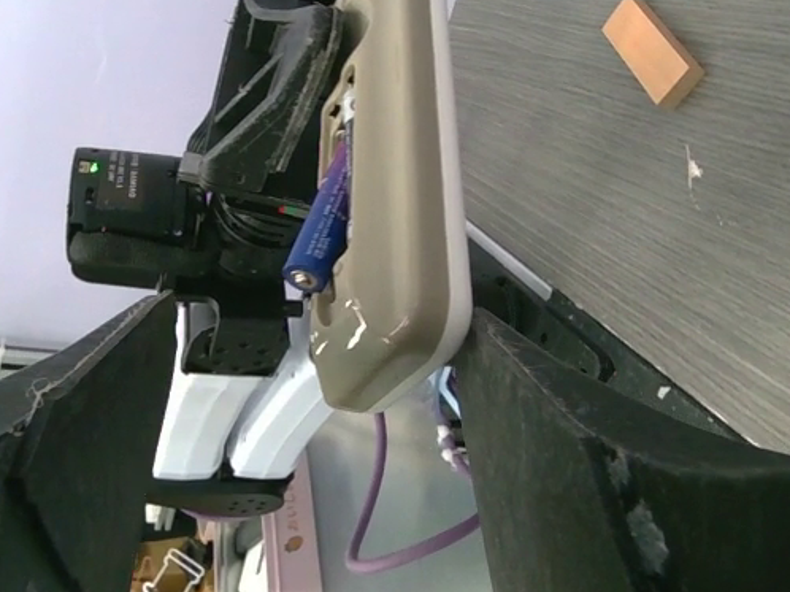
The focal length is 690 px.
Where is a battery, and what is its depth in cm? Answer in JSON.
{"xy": [319, 243], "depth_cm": 15.2}
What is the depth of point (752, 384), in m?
0.308
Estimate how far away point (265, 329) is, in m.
0.371
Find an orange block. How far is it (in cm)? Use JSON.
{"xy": [665, 69], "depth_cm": 36.4}
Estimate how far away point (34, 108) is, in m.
0.625
